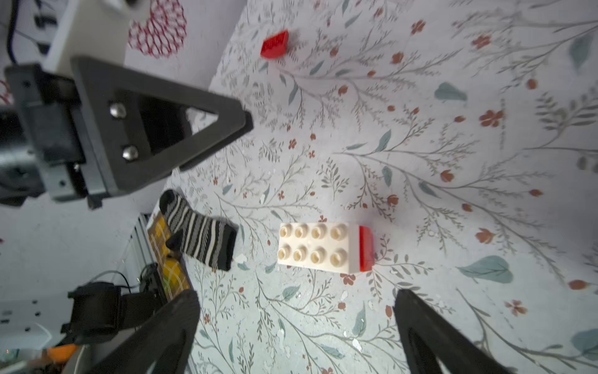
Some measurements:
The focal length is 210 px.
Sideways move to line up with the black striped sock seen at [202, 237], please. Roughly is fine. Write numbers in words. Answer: Left nineteen centimetres.
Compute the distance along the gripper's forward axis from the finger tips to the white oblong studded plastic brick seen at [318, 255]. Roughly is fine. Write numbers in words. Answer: Five centimetres.
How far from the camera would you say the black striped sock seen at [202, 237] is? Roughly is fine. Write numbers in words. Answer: Forty-one centimetres.
